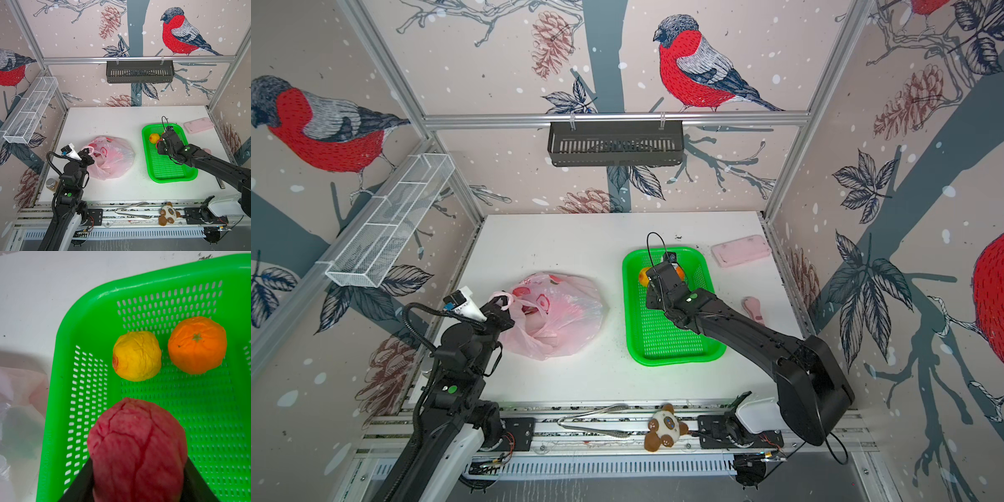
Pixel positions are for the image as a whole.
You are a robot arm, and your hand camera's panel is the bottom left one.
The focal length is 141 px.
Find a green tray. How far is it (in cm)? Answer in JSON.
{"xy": [177, 270], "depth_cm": 16.0}
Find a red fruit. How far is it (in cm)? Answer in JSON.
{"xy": [137, 442], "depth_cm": 7.0}
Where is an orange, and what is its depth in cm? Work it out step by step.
Pixel: (197, 345)
Edge pixels: (171, 334), (224, 357)
Size in the image = √((224 - 171)² + (357 - 334)²) = 58 px
Real size ≈ 6.8 cm
Depth = focal length · real size / size in the image = 141 · 6.8 / 58 = 16.5 cm
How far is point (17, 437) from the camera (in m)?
0.181
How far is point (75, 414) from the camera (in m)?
0.161
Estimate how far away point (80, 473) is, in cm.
7.0
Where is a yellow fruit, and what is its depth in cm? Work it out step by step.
Pixel: (137, 356)
Edge pixels: (112, 356), (161, 356)
Size in the image = 161 - 112 = 49 px
Real size ≈ 6.3 cm
Depth = focal length · real size / size in the image = 141 · 6.3 / 49 = 18.1 cm
